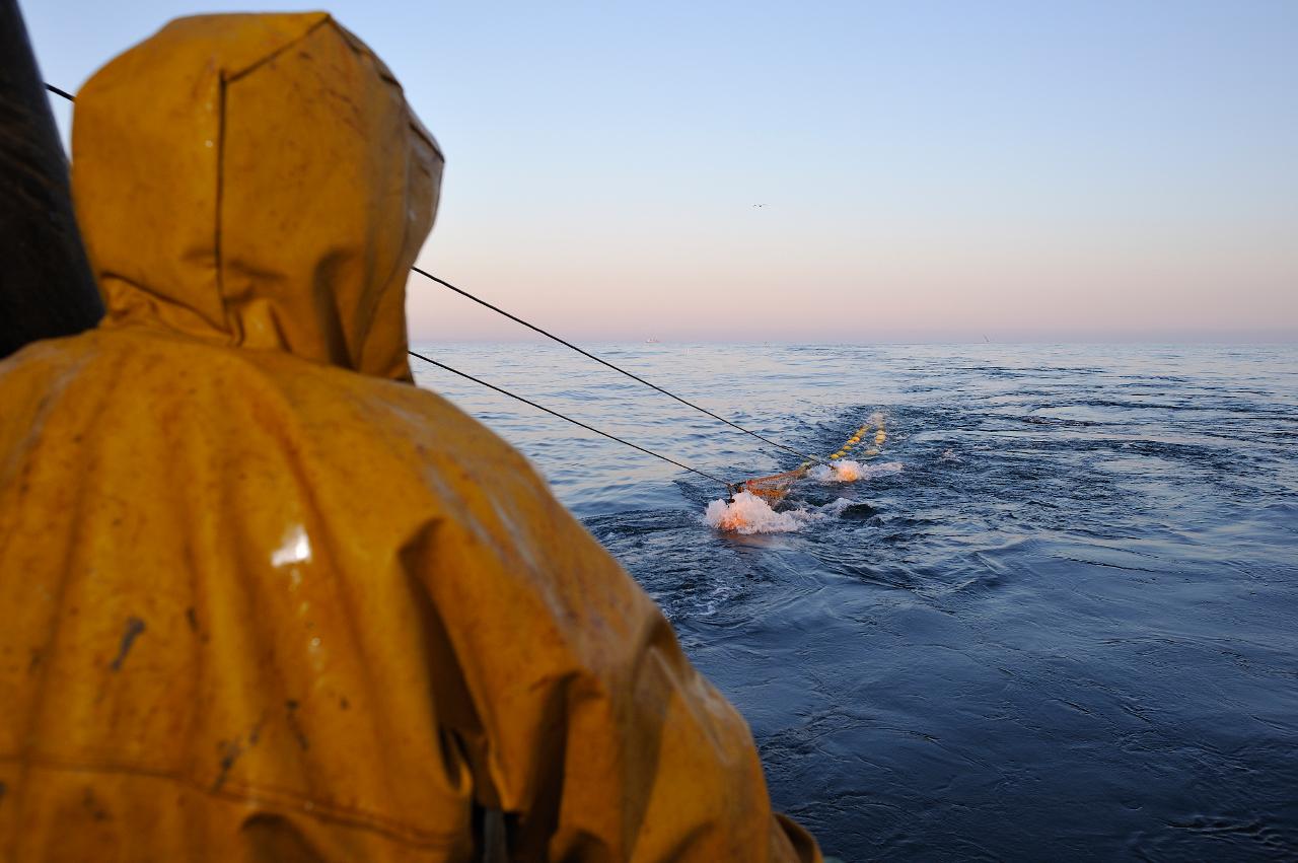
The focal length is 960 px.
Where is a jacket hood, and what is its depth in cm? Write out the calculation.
Location: (258, 187)
Opposite edges: (96, 73), (403, 293)
Span in pixels = sqrt((403 - 96)**2 + (293 - 73)**2) = 378 px
True span ~ 29.0 cm
Distance = focal length * true span / span in pixels = 960 * 29.0 / 378 = 73.7 cm
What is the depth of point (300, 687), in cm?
68.2
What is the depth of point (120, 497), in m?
0.683
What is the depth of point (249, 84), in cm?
72.0
